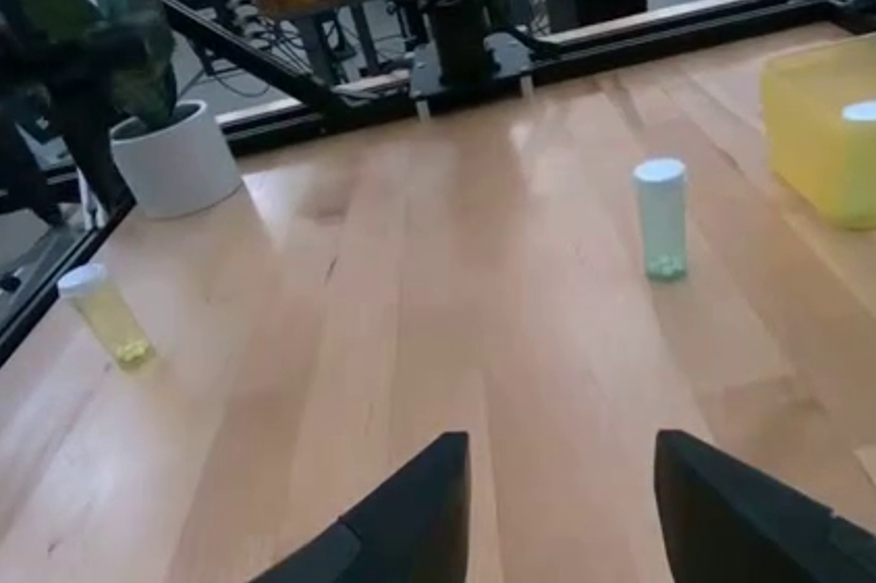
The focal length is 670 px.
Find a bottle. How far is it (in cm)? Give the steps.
Position in the image: (86, 285)
Edges: (75, 268), (133, 366)
Size in the image = √((133 − 75)² + (366 − 268)²) = 114 px
Actual size ≈ 6.9 cm
Depth = focal length × actual size ÷ size in the image = 670 × 6.9 ÷ 114 = 40.6 cm
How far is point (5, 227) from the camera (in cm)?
70.3
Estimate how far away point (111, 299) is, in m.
0.40
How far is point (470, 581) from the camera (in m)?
0.25
